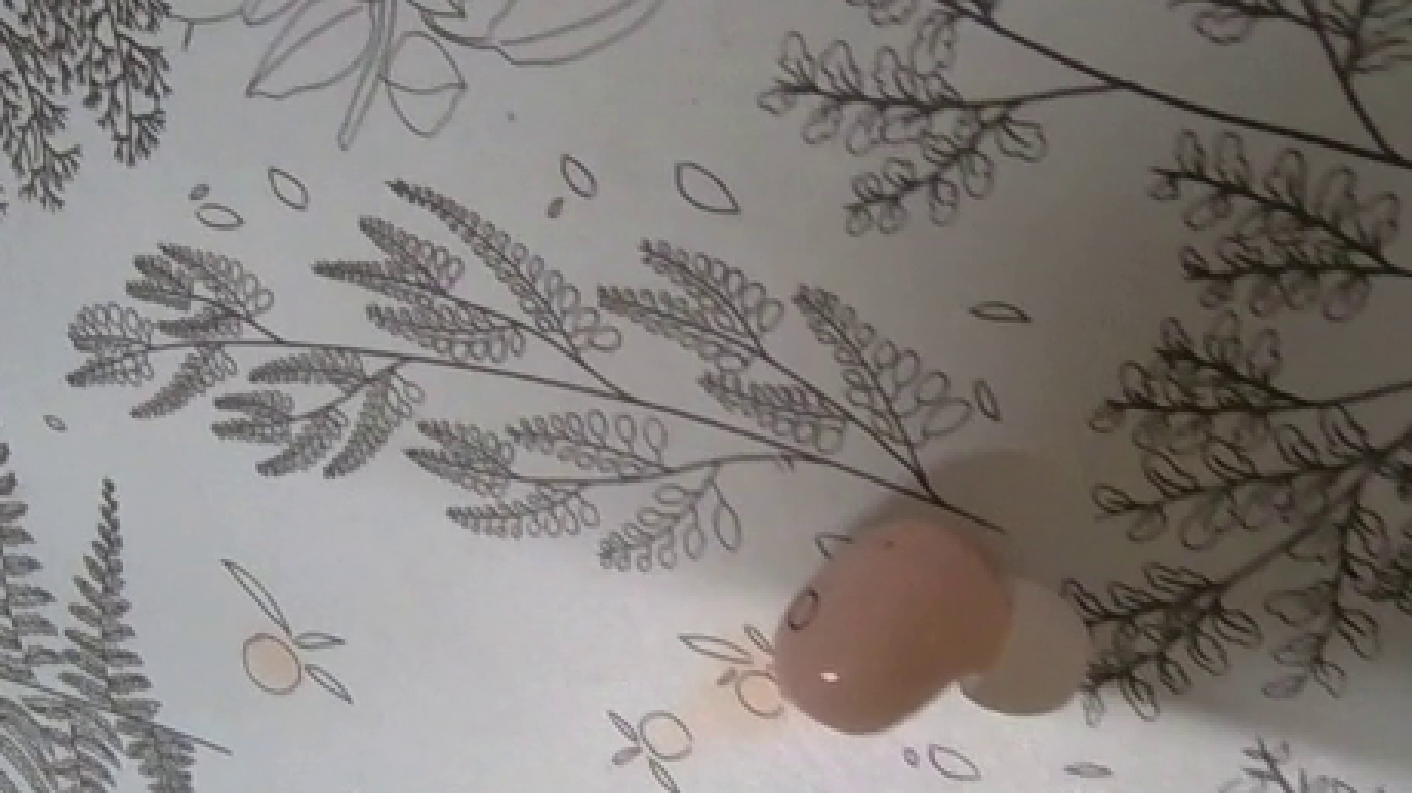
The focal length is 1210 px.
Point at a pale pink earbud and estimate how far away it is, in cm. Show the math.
Position in the image: (912, 613)
Edges: (914, 521), (934, 695)
Size in the image = sqrt((934 - 914)^2 + (695 - 521)^2) = 175 px
Real size: about 1.6 cm
Depth = focal length * real size / size in the image = 1210 * 1.6 / 175 = 11.1 cm
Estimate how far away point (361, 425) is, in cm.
13.3
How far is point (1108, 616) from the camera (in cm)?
10.9
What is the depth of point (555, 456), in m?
0.125
